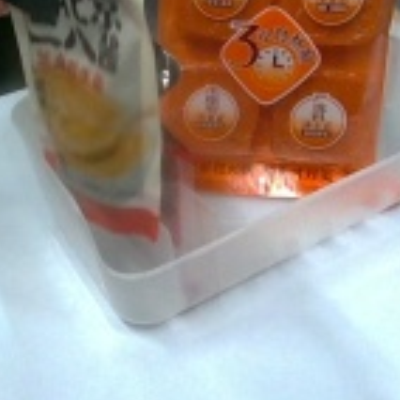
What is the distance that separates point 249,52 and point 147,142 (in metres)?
0.144

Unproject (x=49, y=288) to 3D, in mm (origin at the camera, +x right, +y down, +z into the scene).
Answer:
(-94, 55, 374)

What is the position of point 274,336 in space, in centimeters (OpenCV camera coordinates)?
(3.8, 7.2, 33.9)

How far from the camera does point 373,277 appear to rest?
0.368 m

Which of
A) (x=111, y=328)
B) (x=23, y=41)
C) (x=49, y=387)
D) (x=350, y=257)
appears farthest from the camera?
(x=350, y=257)

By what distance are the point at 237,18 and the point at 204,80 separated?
4.5 cm

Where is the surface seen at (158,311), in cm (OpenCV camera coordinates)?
(-2.3, 6.0, 33.7)

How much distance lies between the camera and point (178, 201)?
0.326 m

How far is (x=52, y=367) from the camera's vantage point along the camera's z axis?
33.0cm

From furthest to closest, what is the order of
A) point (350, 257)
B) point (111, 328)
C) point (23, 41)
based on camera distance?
point (350, 257)
point (111, 328)
point (23, 41)

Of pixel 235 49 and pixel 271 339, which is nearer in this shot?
pixel 271 339

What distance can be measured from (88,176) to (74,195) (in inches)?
0.92

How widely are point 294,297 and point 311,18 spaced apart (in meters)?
0.169

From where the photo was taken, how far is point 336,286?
36.5 centimetres

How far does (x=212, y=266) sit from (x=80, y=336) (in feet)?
0.279

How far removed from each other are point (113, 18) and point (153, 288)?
142 millimetres

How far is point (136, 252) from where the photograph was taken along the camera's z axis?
1.061ft

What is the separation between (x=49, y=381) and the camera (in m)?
0.323

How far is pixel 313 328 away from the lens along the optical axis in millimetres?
343

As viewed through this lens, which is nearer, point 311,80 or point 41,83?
point 41,83

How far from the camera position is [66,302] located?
1.194 feet

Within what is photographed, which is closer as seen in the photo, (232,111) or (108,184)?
(108,184)

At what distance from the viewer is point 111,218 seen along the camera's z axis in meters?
0.317
